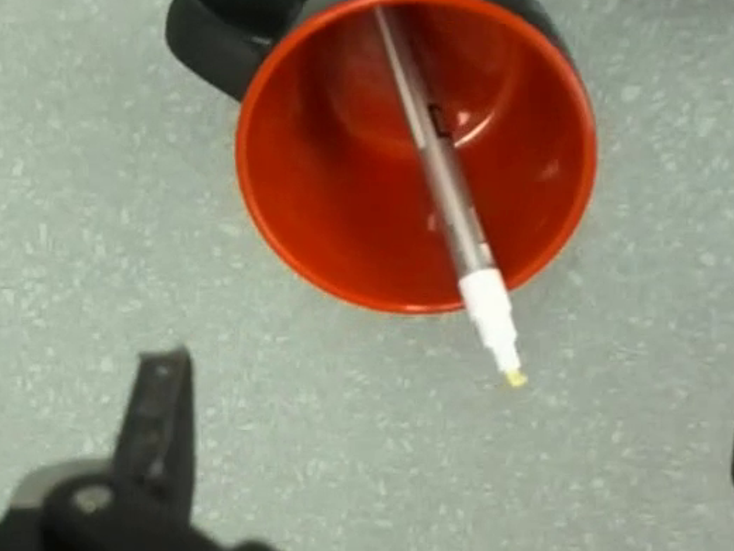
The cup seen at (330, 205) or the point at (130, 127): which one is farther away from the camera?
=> My answer is the point at (130, 127).
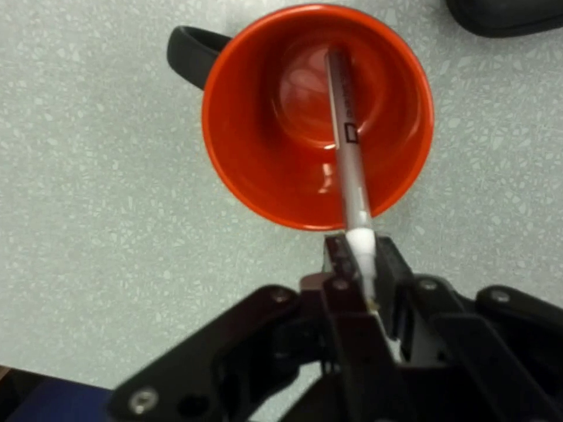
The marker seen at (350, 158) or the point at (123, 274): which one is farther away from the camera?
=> My answer is the point at (123, 274).
